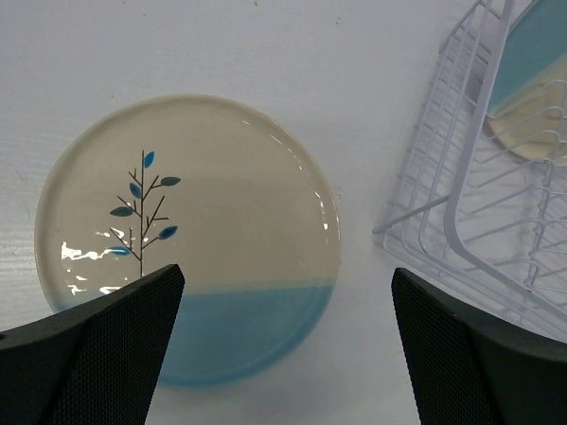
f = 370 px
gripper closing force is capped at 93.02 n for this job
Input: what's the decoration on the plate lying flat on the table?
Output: it has a thin branching plant design with small blue leaves.
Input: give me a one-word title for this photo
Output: tableware
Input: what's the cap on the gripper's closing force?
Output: 93.02 n
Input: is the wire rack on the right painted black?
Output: no, it's white
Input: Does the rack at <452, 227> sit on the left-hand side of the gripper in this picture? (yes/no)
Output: no
